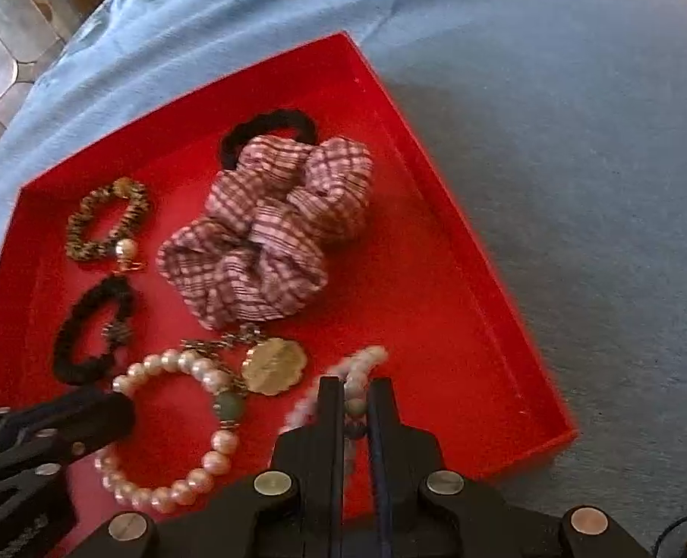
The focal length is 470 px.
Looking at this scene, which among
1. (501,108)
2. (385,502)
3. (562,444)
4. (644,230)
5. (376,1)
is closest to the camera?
(385,502)

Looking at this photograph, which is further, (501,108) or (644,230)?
(501,108)

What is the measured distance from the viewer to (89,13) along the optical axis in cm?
79.5

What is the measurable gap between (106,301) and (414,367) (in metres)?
0.158

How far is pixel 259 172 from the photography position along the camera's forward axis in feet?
0.623

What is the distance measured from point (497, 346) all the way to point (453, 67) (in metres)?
0.179

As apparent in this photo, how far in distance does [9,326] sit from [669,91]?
39.2cm

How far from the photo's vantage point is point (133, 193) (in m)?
0.249

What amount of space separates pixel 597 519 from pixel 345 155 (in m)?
0.156

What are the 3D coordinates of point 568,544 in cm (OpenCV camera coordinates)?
(3.5, 4.2, 5.8)

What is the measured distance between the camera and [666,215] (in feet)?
0.533

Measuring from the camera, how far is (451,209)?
0.158 m

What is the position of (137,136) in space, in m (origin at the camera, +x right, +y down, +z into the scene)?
(-0.127, -0.087, 0.258)

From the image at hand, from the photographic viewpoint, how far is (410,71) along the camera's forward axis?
26.2 centimetres

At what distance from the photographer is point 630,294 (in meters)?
0.152

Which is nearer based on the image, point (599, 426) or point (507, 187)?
point (599, 426)

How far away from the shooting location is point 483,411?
0.146 m
